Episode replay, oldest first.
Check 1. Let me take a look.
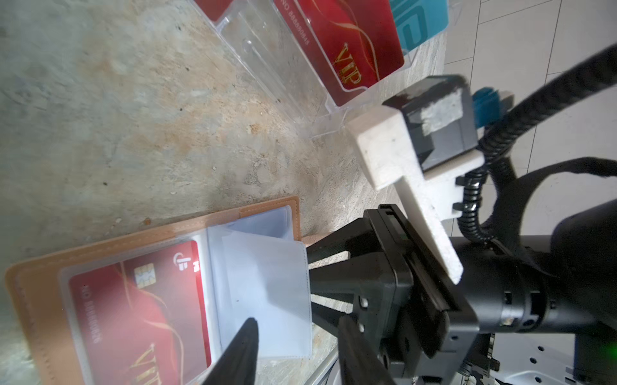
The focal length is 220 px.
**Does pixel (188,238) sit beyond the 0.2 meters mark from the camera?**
No

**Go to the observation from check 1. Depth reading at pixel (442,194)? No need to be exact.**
0.11 meters

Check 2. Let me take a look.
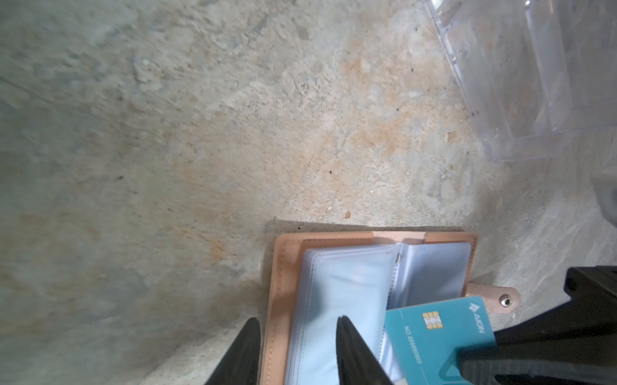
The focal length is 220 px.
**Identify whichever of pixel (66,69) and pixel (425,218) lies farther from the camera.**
Pixel (425,218)

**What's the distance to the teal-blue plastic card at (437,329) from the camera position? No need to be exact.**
0.13 meters

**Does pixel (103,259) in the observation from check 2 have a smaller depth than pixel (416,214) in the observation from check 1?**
Yes

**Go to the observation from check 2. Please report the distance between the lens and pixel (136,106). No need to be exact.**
0.07 meters

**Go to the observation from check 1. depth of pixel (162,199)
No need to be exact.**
0.12 meters

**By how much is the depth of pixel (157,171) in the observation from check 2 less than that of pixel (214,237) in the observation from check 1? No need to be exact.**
0.06 meters

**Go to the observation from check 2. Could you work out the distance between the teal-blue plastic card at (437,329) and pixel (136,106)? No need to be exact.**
0.18 meters

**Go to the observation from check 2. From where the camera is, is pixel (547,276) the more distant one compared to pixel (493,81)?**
Yes

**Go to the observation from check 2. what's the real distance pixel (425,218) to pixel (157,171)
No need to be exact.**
0.15 meters

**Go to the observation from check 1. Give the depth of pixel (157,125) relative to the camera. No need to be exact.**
0.11 meters

